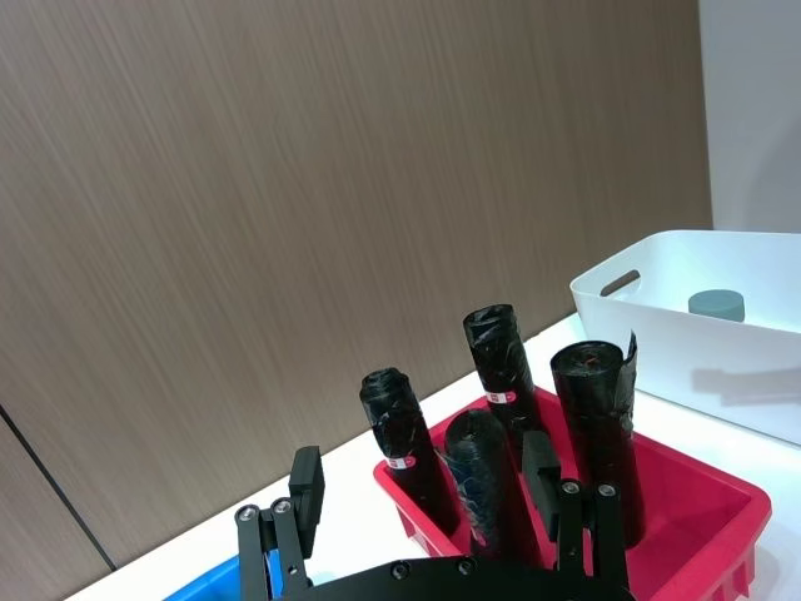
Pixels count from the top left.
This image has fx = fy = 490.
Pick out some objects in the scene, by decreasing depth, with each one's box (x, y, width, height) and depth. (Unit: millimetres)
- gray round object: [688, 289, 57, 33], 487 mm
- black plastic bag roll: [463, 304, 79, 166], 422 mm
- white plastic bin: [571, 230, 230, 213], 408 mm
- black plastic bag roll: [359, 368, 100, 167], 386 mm
- red plastic basket: [374, 389, 397, 212], 343 mm
- black plastic bag roll: [551, 333, 94, 214], 315 mm
- black plastic bag roll: [444, 411, 97, 155], 280 mm

